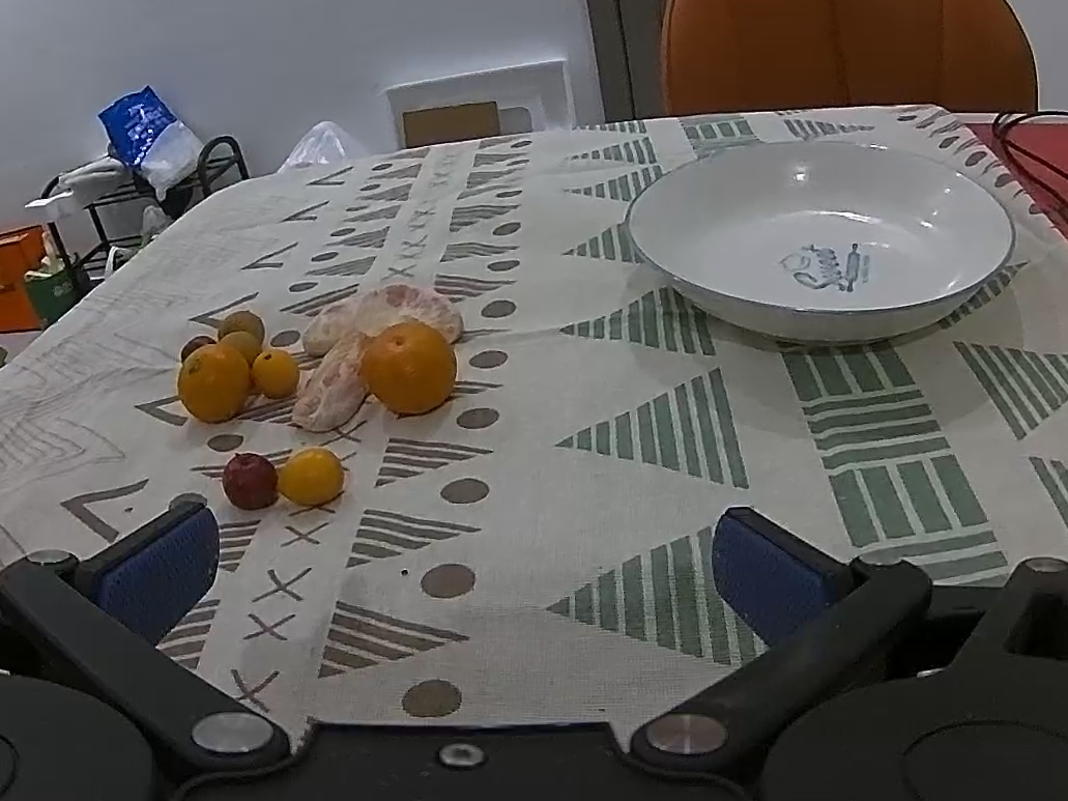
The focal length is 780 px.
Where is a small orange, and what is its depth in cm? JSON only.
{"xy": [407, 368], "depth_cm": 33.9}
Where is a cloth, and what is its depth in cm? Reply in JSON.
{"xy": [511, 555], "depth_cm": 26.5}
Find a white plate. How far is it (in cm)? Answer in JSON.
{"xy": [810, 242], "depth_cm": 40.4}
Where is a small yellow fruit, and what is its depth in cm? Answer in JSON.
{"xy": [310, 476], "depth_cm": 30.6}
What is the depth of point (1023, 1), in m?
1.097
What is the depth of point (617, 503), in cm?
27.6
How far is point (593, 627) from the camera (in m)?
0.231
